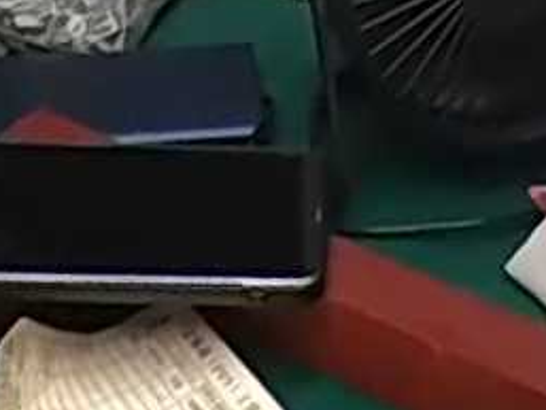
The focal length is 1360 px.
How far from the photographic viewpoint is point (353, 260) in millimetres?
449

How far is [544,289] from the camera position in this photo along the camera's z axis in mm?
479

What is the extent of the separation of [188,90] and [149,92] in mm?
17

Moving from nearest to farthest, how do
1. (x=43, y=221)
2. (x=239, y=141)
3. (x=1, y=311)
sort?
(x=1, y=311), (x=239, y=141), (x=43, y=221)

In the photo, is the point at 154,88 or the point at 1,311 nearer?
the point at 1,311

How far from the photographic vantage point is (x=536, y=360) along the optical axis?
1.334 ft

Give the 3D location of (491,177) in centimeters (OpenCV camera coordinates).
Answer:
(8.9, -1.1, 54.5)

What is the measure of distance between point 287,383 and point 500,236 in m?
0.105

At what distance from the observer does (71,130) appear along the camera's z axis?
51.3 cm

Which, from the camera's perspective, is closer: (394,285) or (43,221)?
(394,285)

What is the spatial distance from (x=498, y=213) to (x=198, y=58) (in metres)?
0.155

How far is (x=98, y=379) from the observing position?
1.508 feet

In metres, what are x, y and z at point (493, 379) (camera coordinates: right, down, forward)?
(0.066, 0.052, 0.405)

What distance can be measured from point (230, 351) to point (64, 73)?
0.198 m

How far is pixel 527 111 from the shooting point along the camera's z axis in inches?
20.34

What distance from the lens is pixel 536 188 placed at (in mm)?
518

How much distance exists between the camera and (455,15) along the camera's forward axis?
496 mm

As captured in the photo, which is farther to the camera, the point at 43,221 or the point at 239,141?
the point at 43,221

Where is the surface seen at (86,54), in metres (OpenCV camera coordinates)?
(-0.080, -0.065, 0.596)

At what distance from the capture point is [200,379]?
0.449 m

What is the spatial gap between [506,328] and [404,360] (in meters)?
0.033

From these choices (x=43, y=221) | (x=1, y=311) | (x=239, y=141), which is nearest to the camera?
(x=1, y=311)
